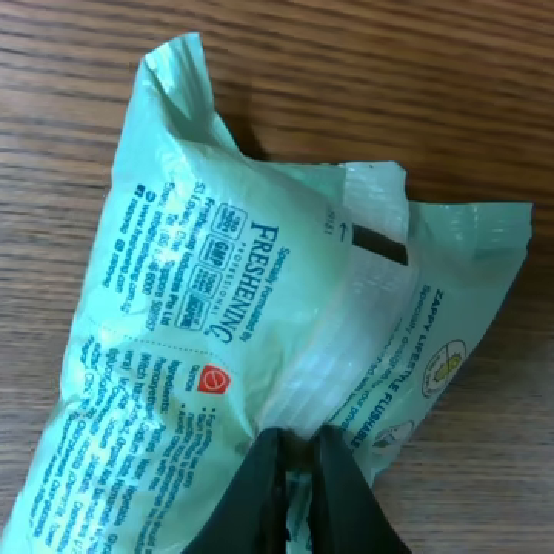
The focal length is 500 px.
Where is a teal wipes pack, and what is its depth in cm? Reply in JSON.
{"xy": [293, 294], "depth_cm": 7.8}
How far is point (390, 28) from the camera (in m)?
0.100
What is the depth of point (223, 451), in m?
0.087
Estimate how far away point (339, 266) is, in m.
0.076
